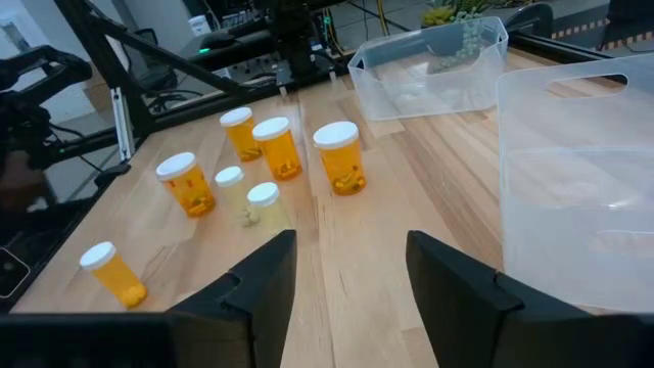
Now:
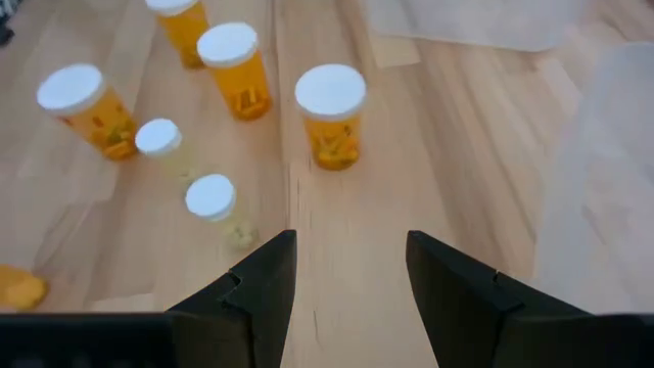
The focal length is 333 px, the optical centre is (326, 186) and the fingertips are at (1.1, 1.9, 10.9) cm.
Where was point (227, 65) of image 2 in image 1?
[269, 138]
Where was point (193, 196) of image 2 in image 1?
[251, 194]
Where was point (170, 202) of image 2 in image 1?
[232, 233]
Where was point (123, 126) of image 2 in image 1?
[202, 193]
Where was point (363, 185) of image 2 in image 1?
[371, 202]
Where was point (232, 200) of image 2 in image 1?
[275, 194]
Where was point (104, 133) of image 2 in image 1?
[192, 193]
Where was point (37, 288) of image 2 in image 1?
[141, 291]
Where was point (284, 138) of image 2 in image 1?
[312, 185]
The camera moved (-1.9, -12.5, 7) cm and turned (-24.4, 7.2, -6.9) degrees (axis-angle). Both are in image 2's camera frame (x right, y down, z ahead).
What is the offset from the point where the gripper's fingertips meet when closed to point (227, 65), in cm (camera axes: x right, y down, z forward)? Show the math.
In image 1: (269, 138)
Lens distortion: small
Without the rotation = (269, 138) rotated by (24.4, -7.2, 6.9) degrees = (227, -43)
Shift in y = -43 - 65 = -108 px
Pixels from centre = -43 - 186 = -229 px
Depth = (focal length * move down - pixels from centre * move ahead) / shift = (333 * (-12.5) - (-229) * 7) / (-108) = (-4162.5 - (-1603)) / (-108) = -2559.5 / (-108) = 23.7 cm
Right of the camera = (x - centre x) * depth / focal length = (227 - 326) * 23.7 / 333 = -7.0 cm
Down from the camera = (y - centre y) * depth / focal length = (65 - 186) * 23.7 / 333 = -8.6 cm
Offset = (right, down, depth) - fingertips = (-7.0, -8.6, 23.7) - (1.1, 1.9, 10.9) = (-8.1, -10.5, 12.8) cm
If I closed now, would that point be between the fingertips? no
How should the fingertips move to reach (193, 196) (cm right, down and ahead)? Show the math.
In image 1: (251, 194)
Lens distortion: small
Without the rotation = (251, 194) rotated by (24.4, -7.2, 6.9) degrees = (204, 28)
Shift in y = 28 - 196 = -168 px
Pixels from centre = 28 - 186 = -158 px
Depth = (focal length * move down - pixels from centre * move ahead) / shift = (333 * (-12.5) - (-158) * 7) / (-168) = (-4162.5 - (-1106)) / (-168) = -3056.5 / (-168) = 18.2 cm
Right of the camera = (x - centre x) * depth / focal length = (193 - 326) * 18.2 / 333 = -7.3 cm
Down from the camera = (y - centre y) * depth / focal length = (196 - 186) * 18.2 / 333 = 0.5 cm
Offset = (right, down, depth) - fingertips = (-7.3, 0.5, 18.2) - (1.1, 1.9, 10.9) = (-8.4, -1.4, 7.3) cm
If I closed now, would that point be between the fingertips? no
